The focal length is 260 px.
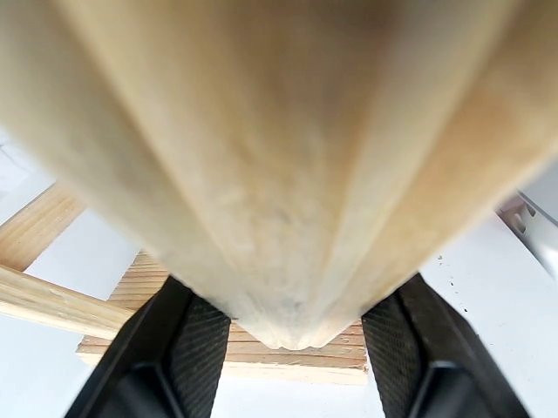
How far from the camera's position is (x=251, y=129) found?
35 millimetres

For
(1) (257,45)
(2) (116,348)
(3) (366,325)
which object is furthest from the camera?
(3) (366,325)

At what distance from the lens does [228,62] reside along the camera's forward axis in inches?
1.21

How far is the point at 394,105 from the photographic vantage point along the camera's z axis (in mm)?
33

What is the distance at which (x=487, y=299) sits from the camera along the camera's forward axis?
21.1cm

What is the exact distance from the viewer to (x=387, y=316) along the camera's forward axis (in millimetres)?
66

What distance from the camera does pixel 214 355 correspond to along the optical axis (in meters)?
0.073

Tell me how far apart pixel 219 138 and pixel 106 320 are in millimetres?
176

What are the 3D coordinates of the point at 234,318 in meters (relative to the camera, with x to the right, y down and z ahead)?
(-0.015, 0.027, 0.077)

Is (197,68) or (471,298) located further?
(471,298)

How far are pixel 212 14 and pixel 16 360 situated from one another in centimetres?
36.0

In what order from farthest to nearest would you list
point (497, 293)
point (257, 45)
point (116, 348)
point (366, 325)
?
point (497, 293) → point (366, 325) → point (116, 348) → point (257, 45)

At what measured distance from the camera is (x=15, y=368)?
0.237 m

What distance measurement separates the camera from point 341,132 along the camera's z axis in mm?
35

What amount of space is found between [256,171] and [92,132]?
0.023 meters

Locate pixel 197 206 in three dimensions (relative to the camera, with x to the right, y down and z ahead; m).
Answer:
(-0.015, -0.003, 0.044)

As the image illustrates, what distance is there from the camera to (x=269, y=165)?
1.51 inches

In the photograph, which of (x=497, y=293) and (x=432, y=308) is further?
(x=497, y=293)

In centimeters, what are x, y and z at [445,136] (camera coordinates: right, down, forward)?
(2.2, -1.2, 3.6)

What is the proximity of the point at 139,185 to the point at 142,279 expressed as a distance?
186 mm

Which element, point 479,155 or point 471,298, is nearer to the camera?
point 479,155

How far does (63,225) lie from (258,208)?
6.30 inches
